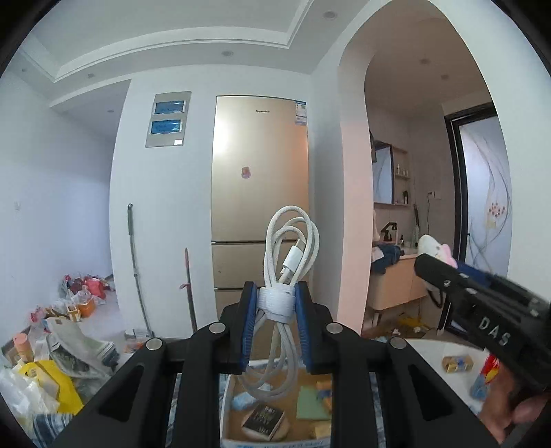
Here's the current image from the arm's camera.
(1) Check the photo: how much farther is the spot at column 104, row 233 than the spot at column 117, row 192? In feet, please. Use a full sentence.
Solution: Taking the spot at column 117, row 192 as the reference, the spot at column 104, row 233 is farther away by 4.1 ft.
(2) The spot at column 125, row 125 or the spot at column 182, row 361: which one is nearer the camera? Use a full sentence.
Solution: For the spot at column 125, row 125 versus the spot at column 182, row 361, closer to the camera is the spot at column 182, row 361.
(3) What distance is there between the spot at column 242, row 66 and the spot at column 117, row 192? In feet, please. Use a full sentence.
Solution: The Euclidean distance from the spot at column 242, row 66 to the spot at column 117, row 192 measures 5.0 ft.
